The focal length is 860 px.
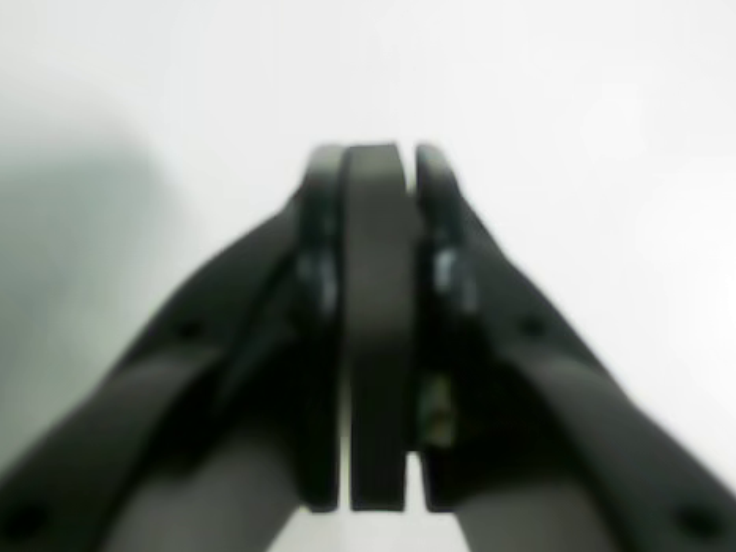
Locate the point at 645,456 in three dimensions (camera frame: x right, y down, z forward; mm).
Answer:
(22, 14, 70)

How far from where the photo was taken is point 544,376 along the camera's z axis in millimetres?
78

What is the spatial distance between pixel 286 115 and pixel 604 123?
0.064 meters

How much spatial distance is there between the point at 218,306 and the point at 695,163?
11.8 centimetres

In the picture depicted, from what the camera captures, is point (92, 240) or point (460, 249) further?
point (92, 240)

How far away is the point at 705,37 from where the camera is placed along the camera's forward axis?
0.169 m

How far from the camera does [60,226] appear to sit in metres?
0.178

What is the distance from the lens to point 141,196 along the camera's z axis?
176 mm

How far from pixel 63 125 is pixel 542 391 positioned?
13.5cm

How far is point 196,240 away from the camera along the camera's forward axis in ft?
0.576

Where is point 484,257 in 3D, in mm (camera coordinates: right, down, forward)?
(13, -2, 93)

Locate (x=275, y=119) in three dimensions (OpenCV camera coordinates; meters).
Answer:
(-0.019, -0.032, 0.174)

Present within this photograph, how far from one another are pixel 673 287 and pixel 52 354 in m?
0.126

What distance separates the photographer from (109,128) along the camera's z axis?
0.580ft

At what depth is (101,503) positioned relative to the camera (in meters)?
0.065

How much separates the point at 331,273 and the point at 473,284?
16 millimetres

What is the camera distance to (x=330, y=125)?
17.4 cm

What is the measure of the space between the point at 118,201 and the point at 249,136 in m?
0.030

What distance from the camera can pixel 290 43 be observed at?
0.174m
